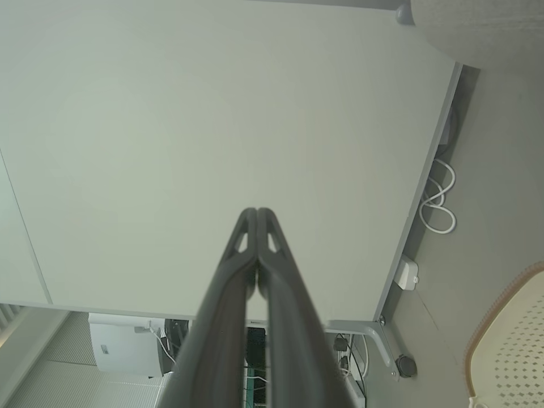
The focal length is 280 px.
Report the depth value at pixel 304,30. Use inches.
That's 23.8 inches.
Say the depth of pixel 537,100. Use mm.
Somewhere near 516 millimeters.
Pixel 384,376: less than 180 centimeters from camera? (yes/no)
Yes
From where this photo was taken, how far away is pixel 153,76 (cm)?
Roughly 62.8 centimeters.
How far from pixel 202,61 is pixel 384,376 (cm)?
approx 124.6 centimeters
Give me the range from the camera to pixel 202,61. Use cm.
Its depth is about 62.0 centimeters.
